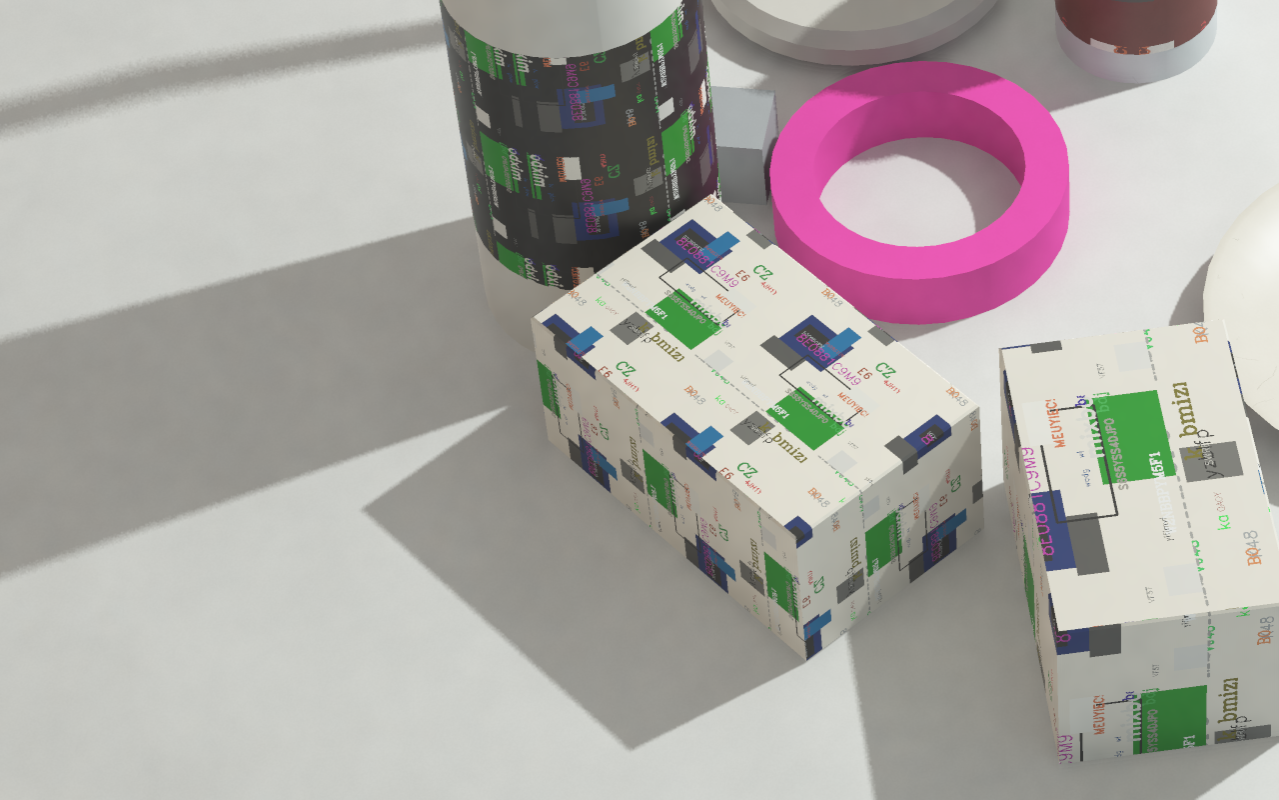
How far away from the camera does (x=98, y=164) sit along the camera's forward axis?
1.769 m

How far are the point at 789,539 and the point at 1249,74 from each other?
0.317m

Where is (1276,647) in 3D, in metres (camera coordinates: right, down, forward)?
(0.203, 0.079, 1.519)

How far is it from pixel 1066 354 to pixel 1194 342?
0.042 meters

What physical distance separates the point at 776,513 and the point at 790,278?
103mm

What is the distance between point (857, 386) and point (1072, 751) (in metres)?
0.141

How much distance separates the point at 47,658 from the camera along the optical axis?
1.619 metres

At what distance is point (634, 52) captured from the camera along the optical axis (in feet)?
5.162

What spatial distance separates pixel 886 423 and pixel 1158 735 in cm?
13.5

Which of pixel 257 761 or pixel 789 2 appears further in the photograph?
pixel 789 2

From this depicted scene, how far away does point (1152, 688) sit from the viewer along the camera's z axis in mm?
1529

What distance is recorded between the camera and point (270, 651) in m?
1.613

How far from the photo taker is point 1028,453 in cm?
155.1

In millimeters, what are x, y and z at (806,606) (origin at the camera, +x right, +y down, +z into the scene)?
(55, 68, 1571)

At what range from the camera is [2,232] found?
5.742 feet

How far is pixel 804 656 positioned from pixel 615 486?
9.8 cm

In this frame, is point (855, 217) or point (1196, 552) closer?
point (1196, 552)

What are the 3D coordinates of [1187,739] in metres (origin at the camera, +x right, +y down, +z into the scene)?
(0.179, 0.111, 1.552)

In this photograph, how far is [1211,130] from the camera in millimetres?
1735

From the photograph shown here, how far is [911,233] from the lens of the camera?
171.4cm

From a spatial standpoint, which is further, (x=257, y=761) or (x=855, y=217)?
(x=855, y=217)
